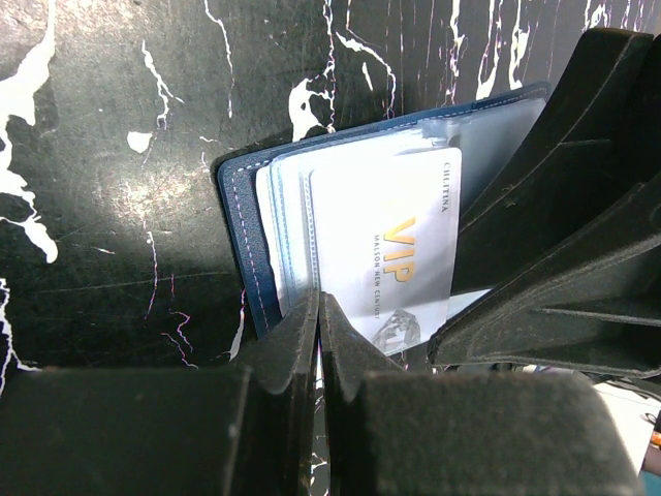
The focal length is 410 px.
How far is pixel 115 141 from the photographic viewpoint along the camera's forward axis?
0.099 m

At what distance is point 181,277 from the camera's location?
12.1 centimetres

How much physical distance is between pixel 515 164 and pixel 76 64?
143mm

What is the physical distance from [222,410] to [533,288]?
121 millimetres

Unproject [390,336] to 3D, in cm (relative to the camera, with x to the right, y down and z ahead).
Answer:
(2.9, 3.6, 17.0)

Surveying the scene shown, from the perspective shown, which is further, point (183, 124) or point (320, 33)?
point (320, 33)

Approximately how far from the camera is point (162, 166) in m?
0.109

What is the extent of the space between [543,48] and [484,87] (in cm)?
8.1

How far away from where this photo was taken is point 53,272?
97 millimetres

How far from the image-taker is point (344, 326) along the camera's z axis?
105mm

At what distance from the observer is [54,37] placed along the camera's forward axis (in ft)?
0.280

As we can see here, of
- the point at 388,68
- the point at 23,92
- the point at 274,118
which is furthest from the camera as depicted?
the point at 388,68

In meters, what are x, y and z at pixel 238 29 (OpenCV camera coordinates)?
(-0.024, -0.063, 0.113)

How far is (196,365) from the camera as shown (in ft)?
0.439

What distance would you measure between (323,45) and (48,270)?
0.107 m

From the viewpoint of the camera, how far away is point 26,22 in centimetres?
8.2

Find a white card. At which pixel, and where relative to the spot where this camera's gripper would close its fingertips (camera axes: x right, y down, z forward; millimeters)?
(387, 243), offset (25, -21, -3)

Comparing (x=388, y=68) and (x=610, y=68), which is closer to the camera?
(x=610, y=68)
